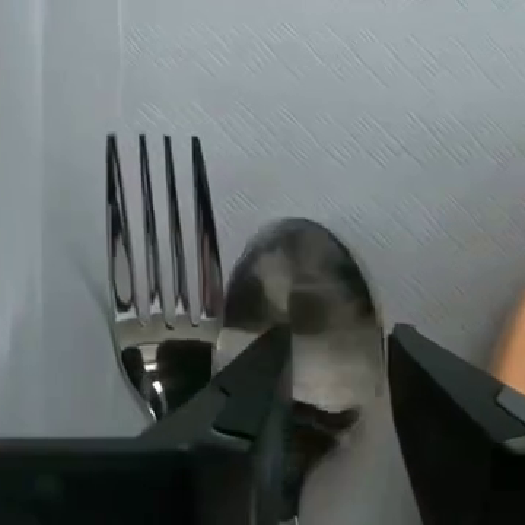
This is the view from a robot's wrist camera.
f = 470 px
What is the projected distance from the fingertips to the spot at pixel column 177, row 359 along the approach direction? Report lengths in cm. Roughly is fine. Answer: 1 centimetre
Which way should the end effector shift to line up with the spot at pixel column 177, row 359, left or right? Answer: Left
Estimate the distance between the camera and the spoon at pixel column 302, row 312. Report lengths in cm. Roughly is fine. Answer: 13 centimetres
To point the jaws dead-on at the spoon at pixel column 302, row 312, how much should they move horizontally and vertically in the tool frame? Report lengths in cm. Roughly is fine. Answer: 1 centimetre left, then 0 centimetres up
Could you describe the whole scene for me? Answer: A shiny metal fork and a metal spoon lie side by side on a pale, textured surface. Dark gripper jaws reach in from the bottom around the spoon, and part of an orange object shows at the right edge.
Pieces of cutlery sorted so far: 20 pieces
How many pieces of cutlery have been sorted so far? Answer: So far, 20 pieces of cutlery have been sorted.
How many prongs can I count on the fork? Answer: Four prongs.
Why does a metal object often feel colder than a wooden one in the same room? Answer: Metal conducts heat away from your skin faster than wood does.
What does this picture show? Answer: It shows a dark gripper closing in on a metal spoon that lies beside a fork on a light patterned surface.
